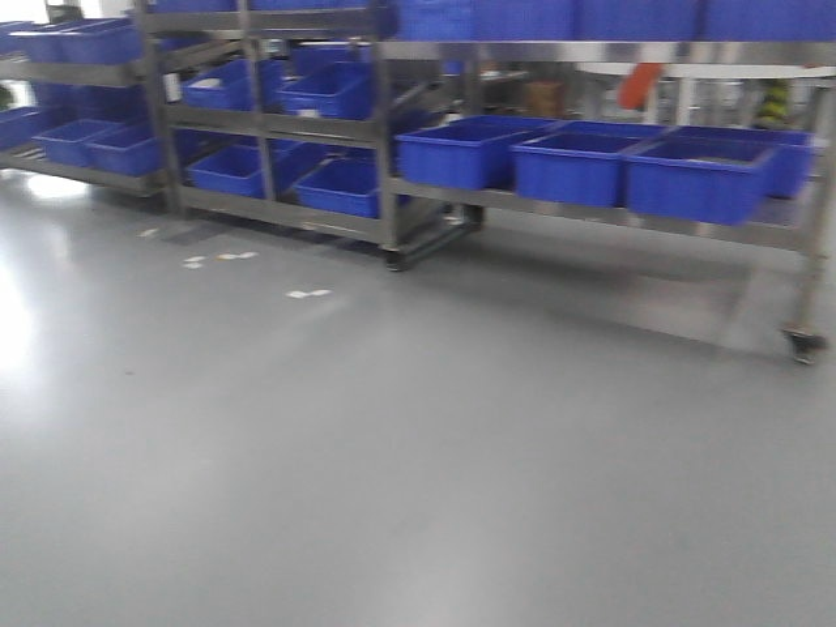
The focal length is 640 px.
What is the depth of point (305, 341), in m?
2.102
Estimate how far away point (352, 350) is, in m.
2.048
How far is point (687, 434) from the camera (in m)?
1.597
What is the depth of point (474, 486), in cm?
144.8
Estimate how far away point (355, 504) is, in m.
1.405
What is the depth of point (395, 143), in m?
2.444
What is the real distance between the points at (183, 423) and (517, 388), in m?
0.923
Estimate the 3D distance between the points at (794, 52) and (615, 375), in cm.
97.4
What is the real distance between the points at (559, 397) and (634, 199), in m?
0.646
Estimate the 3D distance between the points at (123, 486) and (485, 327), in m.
1.171
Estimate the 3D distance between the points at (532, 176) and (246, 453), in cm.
122.2
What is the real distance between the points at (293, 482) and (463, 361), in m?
0.718
